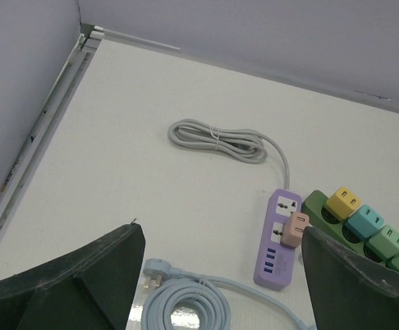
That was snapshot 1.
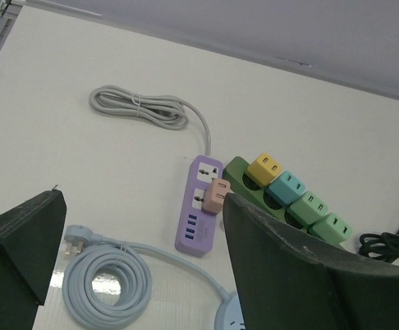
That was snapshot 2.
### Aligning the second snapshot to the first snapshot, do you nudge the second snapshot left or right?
right

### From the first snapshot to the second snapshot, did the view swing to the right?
yes

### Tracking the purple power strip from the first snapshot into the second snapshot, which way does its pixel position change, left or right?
left

